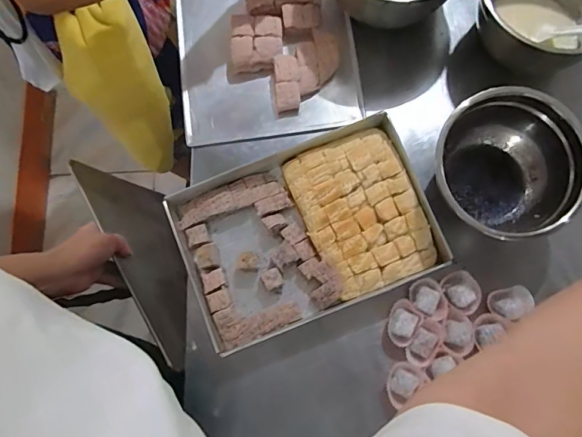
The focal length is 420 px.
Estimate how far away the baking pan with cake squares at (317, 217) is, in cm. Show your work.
Edge pixels: (190, 276), (418, 182)
True span ≈ 32.8 cm
Span in pixels = √((418 - 190)² + (276 - 182)²) = 247 px
Depth = focal length × true span / span in pixels = 420 × 32.8 / 247 = 55.8 cm
